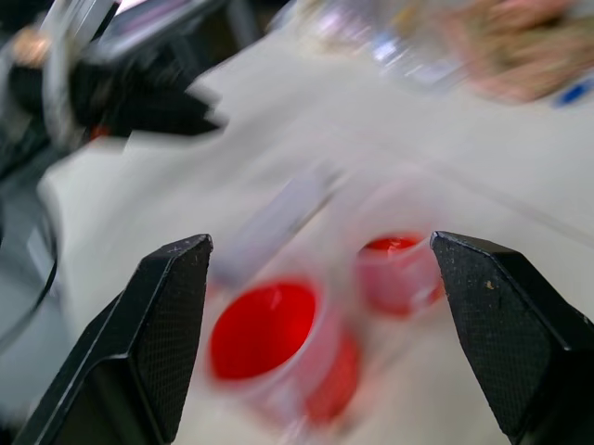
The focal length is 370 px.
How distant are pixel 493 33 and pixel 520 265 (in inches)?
19.63

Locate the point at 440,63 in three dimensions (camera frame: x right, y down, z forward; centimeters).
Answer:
(19.1, -20.9, 48.0)

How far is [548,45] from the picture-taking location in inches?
15.56

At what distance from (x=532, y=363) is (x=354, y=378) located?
0.647 ft

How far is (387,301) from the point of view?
0.263 meters

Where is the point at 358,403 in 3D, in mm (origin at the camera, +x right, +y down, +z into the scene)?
(43, 121, 244)

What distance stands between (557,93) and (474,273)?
1.368ft

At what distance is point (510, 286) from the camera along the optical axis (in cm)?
6.8

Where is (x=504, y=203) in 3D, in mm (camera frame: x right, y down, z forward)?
(179, -16, 312)

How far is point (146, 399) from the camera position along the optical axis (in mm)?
61

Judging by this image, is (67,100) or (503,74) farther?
(503,74)

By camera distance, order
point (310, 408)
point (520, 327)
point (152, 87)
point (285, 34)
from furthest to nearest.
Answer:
point (285, 34), point (152, 87), point (310, 408), point (520, 327)

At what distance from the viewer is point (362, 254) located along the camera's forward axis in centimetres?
29.2

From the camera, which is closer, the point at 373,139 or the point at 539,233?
the point at 539,233

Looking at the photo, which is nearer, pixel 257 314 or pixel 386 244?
pixel 257 314

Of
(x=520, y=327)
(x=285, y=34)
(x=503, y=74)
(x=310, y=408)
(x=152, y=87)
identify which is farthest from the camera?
(x=285, y=34)

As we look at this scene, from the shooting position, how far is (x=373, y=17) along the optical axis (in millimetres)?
553

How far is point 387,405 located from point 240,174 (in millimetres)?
310

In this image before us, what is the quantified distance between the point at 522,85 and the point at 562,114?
0.171ft

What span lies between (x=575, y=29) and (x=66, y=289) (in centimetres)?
65.5

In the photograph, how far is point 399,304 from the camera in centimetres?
26.3

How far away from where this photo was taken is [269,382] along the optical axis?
16.5cm

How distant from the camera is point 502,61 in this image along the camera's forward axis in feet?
1.408
